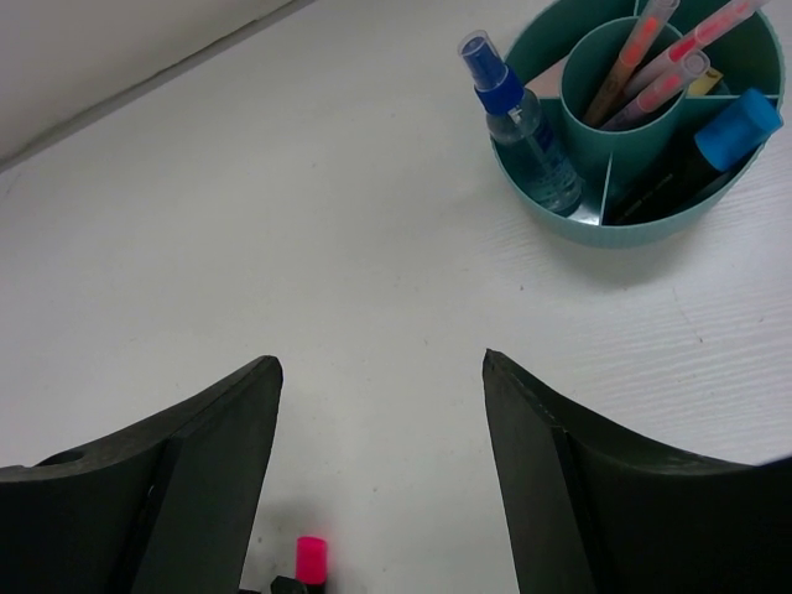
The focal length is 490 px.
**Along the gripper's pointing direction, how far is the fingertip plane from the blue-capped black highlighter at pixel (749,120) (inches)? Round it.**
About 5 in

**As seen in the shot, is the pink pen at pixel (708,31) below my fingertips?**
No

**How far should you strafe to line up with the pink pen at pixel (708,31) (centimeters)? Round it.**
Right by 14 cm

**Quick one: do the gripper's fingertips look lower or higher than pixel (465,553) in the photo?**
Higher

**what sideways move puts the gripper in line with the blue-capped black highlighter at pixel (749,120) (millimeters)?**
Right by 178 mm

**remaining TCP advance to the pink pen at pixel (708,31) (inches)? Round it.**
About 6 in

